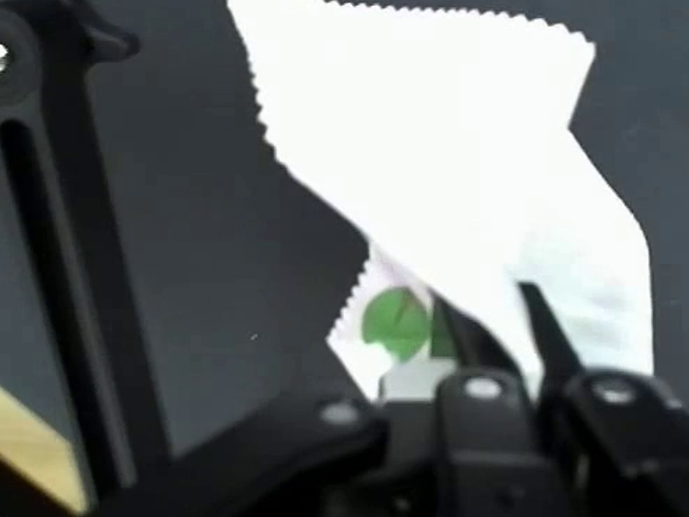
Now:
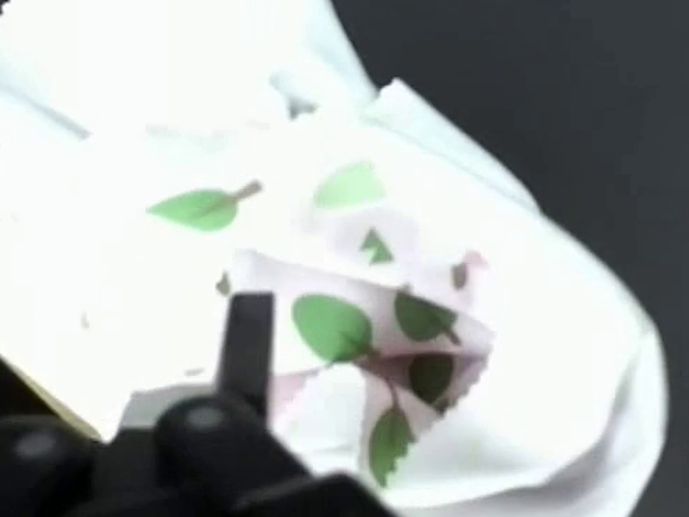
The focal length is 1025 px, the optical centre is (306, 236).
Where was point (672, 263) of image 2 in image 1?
hidden
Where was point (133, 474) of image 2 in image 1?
on the gripper
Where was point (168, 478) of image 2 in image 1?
on the gripper
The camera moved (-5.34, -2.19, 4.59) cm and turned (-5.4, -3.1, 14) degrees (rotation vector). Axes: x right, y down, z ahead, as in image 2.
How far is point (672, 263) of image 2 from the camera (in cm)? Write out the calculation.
Match in image 1: hidden, so can't triangulate
Estimated depth ≈ 45.1 cm
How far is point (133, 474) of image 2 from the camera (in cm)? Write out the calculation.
Match in image 1: it moves with the camera, so can't triangulate
Estimated depth ≈ 11.7 cm
